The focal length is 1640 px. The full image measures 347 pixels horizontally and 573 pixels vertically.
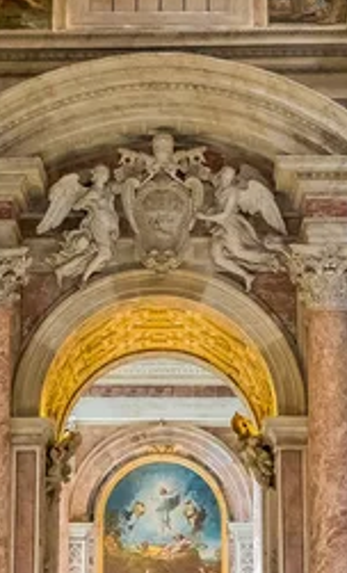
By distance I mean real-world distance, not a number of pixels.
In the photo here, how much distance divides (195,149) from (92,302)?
7.55 feet

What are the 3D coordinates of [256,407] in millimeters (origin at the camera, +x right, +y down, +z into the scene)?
(1212, 1760, 23873)

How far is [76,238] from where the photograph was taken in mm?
20269

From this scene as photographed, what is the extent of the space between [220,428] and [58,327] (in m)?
14.8

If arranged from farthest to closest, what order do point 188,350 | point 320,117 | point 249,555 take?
point 249,555 → point 188,350 → point 320,117

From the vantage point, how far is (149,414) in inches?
1354

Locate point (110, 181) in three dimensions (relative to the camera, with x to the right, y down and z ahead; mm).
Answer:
(-782, -1307, 20416)

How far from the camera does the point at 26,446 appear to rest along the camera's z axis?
794 inches

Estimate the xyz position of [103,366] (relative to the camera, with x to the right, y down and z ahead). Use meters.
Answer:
(-1.07, 1.22, 25.11)

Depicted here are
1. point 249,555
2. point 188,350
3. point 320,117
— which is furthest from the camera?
point 249,555

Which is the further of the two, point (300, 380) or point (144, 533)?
point (144, 533)

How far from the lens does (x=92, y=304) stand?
2054 centimetres

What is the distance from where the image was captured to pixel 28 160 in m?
19.5

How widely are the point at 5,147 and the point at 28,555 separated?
495 centimetres

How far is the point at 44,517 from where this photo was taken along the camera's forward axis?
20944mm

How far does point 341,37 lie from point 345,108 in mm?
1107

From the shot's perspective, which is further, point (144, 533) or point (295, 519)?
point (144, 533)

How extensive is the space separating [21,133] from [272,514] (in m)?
5.81

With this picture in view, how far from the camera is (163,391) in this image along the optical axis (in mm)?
34183

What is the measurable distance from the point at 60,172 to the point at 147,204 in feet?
3.84

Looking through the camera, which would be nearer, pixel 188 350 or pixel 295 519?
pixel 295 519

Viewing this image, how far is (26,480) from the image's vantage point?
20.1 metres

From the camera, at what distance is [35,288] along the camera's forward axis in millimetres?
20542
